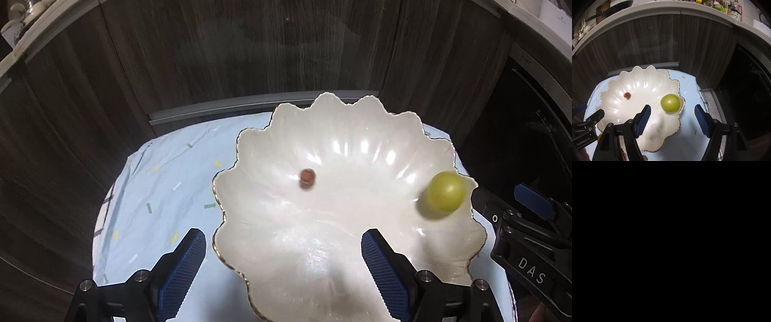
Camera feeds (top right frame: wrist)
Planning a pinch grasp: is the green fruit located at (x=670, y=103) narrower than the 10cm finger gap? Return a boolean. true
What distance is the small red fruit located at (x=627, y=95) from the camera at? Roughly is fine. Depth: 24cm.
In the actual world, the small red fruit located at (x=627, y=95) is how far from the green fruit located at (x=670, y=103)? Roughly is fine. Somewhere around 17cm.
